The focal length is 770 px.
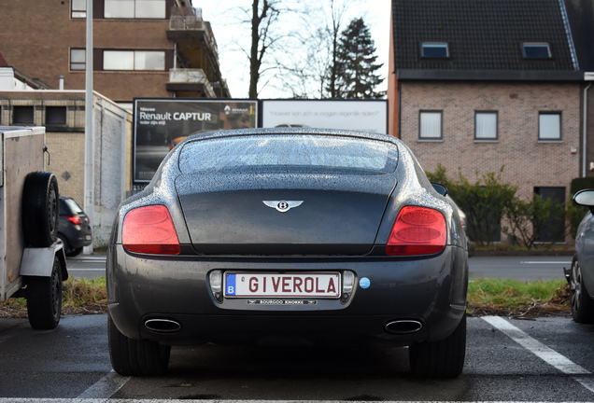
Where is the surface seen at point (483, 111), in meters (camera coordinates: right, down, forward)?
(7.90, -3.82, 32.81)

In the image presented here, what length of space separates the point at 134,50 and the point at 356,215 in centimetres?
4217

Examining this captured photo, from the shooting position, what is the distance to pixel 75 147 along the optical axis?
28.0m

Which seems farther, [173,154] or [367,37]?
[367,37]

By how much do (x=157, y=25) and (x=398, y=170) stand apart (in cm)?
4174

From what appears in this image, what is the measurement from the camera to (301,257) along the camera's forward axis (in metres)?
3.72

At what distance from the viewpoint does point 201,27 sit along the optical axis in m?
43.5

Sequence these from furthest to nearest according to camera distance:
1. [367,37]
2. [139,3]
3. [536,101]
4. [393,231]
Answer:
[367,37], [139,3], [536,101], [393,231]

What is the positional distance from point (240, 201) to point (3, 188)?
2.35 m

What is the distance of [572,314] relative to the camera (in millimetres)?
6887

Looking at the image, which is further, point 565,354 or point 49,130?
point 49,130

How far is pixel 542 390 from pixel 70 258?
614 inches

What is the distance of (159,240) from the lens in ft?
12.5

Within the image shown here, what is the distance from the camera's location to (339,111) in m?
28.5

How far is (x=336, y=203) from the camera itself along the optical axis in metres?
3.82

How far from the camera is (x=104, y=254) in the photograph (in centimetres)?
2052

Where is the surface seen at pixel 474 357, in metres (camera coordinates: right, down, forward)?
(1.16, 1.02, 5.05)

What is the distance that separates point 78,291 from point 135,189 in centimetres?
2032

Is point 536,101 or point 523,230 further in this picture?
point 536,101

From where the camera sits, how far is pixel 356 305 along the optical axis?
3689mm

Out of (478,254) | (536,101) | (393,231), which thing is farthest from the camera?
(536,101)

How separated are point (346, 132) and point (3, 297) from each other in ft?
8.65

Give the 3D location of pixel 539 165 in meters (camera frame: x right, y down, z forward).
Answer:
(10.24, -1.52, 32.72)
